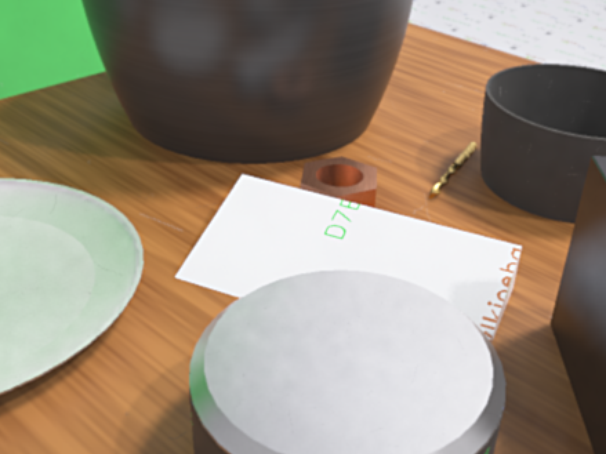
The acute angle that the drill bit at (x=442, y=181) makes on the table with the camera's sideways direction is 61°.
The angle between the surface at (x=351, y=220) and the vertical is 70°.
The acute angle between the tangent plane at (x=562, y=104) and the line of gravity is 5°.
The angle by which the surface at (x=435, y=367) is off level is 0°.
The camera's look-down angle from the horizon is 32°.
